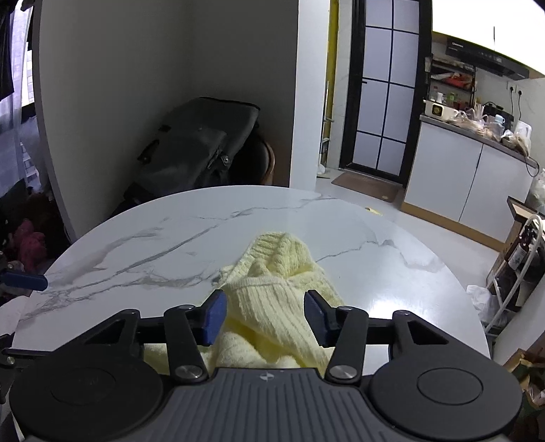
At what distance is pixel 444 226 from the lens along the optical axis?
1.718 metres

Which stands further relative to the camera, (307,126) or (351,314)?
(307,126)

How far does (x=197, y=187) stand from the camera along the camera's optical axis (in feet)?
2.421

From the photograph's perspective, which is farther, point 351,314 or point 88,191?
point 88,191

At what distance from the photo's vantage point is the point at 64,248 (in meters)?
1.256

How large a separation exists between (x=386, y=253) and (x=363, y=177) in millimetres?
2269

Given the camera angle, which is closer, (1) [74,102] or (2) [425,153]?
(1) [74,102]

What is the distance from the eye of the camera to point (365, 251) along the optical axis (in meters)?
0.343

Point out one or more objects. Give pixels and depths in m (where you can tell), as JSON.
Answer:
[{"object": "glass-paned door", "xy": [383, 101]}, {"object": "small trolley", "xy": [517, 263]}, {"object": "towel", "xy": [270, 288], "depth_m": 0.207}]

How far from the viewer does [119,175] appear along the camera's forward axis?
81.9 centimetres

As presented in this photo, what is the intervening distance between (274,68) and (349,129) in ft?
5.900

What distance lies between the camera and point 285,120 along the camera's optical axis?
811mm

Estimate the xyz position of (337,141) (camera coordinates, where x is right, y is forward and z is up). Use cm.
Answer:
(63.1, 243.6, 78.1)

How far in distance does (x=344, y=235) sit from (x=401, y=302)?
0.136 m

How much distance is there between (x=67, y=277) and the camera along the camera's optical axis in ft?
0.855

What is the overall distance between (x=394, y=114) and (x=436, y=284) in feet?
7.360

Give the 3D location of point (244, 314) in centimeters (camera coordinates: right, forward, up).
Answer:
(-2.1, 18.6, -7.0)

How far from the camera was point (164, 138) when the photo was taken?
2.565 ft
